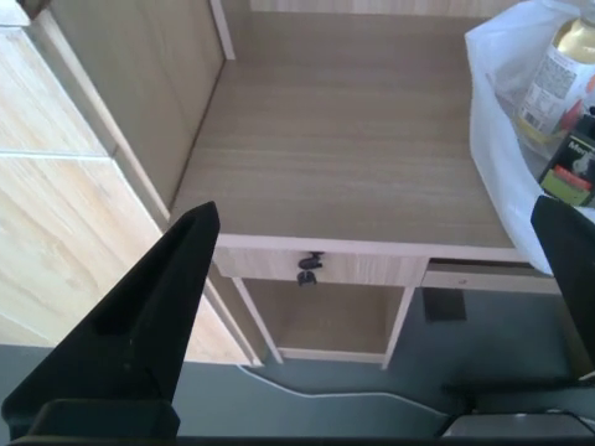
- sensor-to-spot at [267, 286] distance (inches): 34
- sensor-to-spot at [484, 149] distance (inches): 18
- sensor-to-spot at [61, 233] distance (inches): 22
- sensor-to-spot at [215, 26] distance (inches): 25
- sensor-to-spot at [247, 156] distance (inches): 22
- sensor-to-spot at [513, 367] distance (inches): 40
